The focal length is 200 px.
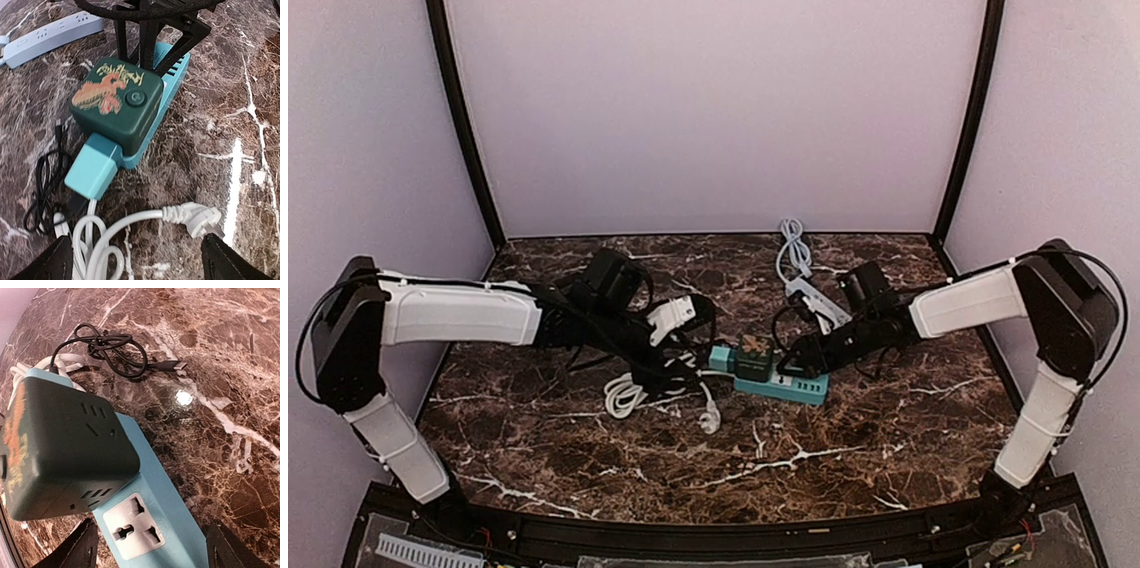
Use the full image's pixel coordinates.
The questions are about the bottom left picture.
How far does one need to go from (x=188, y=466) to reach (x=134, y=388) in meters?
0.078

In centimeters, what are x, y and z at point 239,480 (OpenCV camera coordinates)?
(5.9, 3.1, 10.6)

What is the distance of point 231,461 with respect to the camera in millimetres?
111

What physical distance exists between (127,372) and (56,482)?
0.414 ft

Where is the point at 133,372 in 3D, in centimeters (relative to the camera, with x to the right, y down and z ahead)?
(-0.6, -4.8, 16.8)

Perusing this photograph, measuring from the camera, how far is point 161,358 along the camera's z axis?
154mm

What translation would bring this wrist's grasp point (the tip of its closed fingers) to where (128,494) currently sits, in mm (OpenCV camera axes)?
(-14, -14, 18)

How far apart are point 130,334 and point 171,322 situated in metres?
0.038

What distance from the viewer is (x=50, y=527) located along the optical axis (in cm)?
19.8

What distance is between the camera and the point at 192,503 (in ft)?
0.393

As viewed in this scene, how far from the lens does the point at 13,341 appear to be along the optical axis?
0.447 meters

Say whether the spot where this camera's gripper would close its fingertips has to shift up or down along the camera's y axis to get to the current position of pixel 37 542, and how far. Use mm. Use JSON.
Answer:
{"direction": "down", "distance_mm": 99}

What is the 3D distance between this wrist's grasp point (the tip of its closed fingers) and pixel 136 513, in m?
0.016

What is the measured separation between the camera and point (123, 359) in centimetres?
17.6

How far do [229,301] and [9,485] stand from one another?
0.629ft

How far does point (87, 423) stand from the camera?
9.1 cm

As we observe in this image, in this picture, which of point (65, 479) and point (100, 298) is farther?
point (100, 298)

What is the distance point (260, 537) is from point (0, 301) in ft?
2.483

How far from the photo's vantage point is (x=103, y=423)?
10.0 cm

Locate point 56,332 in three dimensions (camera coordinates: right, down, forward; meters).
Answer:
(-0.137, -0.154, 0.280)

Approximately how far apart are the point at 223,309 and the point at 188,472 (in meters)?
0.129

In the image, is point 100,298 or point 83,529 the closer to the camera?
point 83,529

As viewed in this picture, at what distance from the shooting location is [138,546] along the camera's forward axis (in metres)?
0.102

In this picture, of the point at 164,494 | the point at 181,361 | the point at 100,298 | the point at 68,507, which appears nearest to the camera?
the point at 68,507

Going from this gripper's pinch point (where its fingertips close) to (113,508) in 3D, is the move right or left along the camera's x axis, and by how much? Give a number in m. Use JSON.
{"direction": "left", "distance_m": 0.023}

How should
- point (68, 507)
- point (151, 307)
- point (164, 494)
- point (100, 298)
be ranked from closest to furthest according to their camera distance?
point (68, 507), point (164, 494), point (151, 307), point (100, 298)

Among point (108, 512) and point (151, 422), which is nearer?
point (108, 512)
